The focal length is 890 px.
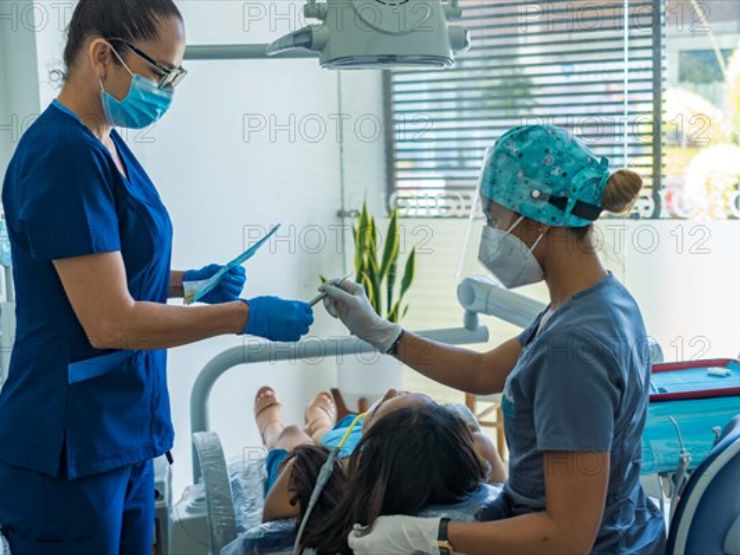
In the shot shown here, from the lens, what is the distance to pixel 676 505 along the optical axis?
1.38 meters

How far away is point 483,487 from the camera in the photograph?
5.57 feet

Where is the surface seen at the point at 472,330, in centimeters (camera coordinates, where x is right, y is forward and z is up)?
(23, 201, -12)

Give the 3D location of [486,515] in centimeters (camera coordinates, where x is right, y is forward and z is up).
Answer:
(19, 148, -40)

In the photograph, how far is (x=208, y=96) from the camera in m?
3.27

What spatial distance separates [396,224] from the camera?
395cm

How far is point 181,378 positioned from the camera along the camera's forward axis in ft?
10.3

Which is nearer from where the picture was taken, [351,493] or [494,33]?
[351,493]

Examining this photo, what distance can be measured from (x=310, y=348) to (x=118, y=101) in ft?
2.43

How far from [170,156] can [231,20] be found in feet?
2.30

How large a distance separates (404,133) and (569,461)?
3219 millimetres

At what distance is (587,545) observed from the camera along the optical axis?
4.20ft

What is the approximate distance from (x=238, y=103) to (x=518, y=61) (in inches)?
53.2

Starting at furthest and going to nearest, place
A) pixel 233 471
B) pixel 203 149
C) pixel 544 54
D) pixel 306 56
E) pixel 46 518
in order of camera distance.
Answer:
pixel 544 54, pixel 203 149, pixel 233 471, pixel 306 56, pixel 46 518

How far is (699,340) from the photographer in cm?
364

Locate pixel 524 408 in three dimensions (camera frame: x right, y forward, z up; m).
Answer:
(0.24, 1.38, -0.20)

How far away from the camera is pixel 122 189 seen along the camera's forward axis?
147 centimetres

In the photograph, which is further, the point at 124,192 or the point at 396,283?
the point at 396,283

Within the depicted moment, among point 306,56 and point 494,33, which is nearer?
point 306,56

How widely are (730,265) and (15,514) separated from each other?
297cm

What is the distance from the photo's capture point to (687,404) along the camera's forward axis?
168 centimetres

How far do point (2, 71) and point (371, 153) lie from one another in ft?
7.42

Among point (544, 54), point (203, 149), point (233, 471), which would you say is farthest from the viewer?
point (544, 54)
